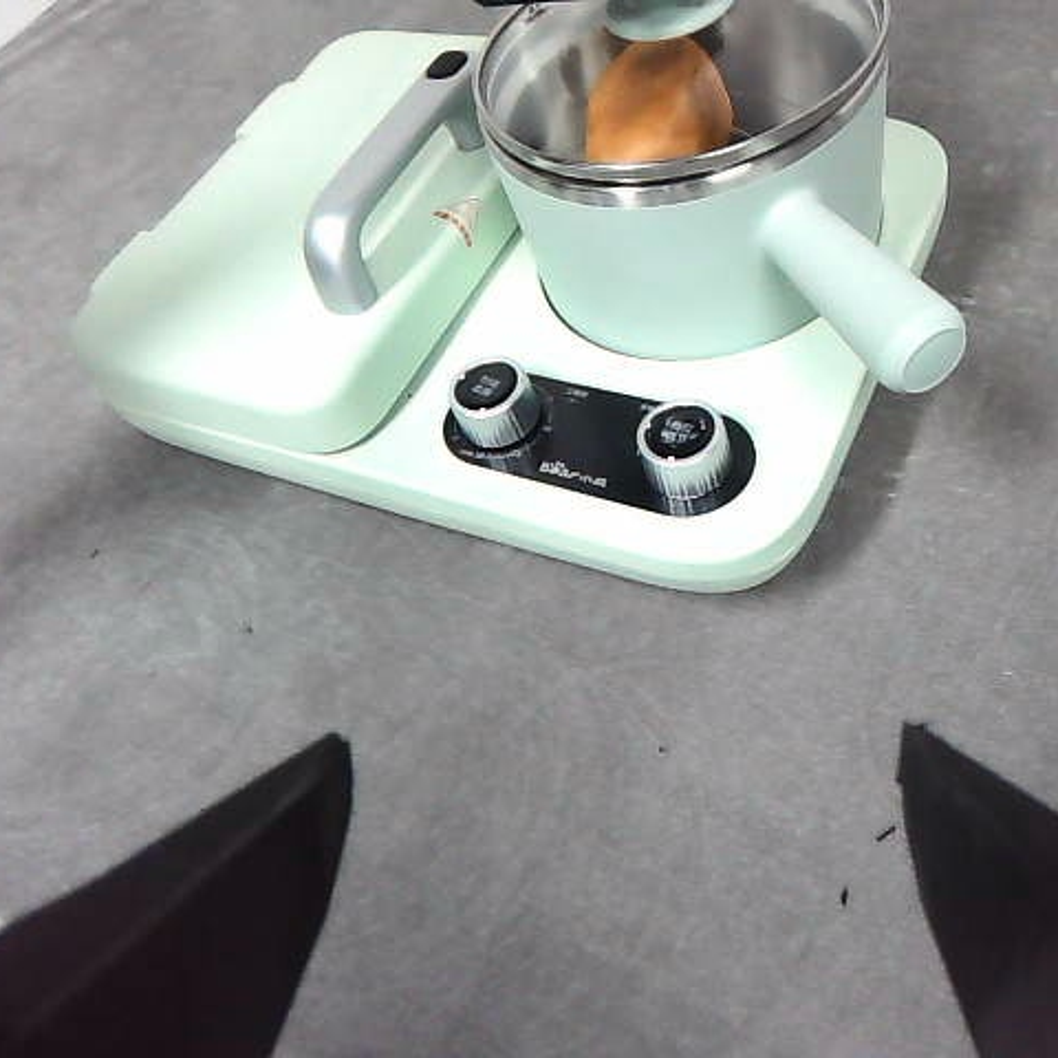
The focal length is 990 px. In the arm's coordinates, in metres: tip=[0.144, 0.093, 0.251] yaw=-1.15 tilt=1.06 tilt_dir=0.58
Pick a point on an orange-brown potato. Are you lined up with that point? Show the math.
Orange-brown potato: pixel (662, 104)
Spot straight below the gripper: below the image
Offset right in the image ≈ -0.009 m
Offset up in the image ≈ 0.299 m
Image right, in the arm's axes = (cos(yaw), sin(yaw)) = (cos(-1.15), sin(-1.15)) = (0.408, -0.913)
Image up, in the arm's axes = (-sin(yaw), cos(yaw)) = (0.913, 0.408)
Move = offset right × image right + offset up × image up = -0.009 × (0.408, -0.913) + 0.299 × (0.913, 0.408) = (0.269, 0.130) m
Target = tip + move = (0.144, 0.093) + (0.269, 0.130) = (0.413, 0.223) m
Distance to move = √(0.269² + 0.130²) = 0.299 m
Lined up (within 0.02 m)? 0.299 ≥ 0.02, so no
